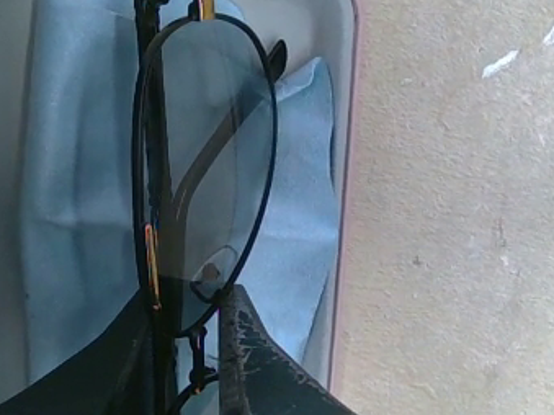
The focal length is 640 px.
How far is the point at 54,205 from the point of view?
0.135 metres

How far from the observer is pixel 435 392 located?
7.10 inches

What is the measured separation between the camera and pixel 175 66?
12.4 cm

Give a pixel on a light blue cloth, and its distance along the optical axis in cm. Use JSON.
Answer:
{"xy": [74, 157], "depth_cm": 13.1}

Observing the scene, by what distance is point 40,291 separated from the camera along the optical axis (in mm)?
143

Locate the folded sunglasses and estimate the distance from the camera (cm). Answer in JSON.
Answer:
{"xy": [205, 149], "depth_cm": 13.5}

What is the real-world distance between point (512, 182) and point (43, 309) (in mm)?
120

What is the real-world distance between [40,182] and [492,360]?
0.419 feet

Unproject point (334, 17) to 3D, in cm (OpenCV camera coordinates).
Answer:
(1.4, -4.6, 15.4)

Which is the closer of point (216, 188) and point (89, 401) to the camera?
point (89, 401)

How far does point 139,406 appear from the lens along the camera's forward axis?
91mm

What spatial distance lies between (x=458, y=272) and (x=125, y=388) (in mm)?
111

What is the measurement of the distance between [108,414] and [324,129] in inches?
3.48

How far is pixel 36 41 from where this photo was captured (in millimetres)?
121

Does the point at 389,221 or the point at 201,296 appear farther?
the point at 389,221

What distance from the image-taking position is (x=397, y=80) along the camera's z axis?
0.523ft

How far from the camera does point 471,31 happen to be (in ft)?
0.517

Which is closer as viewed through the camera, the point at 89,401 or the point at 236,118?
the point at 89,401

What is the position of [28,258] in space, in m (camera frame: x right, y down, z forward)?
(-0.056, 0.012, 0.139)
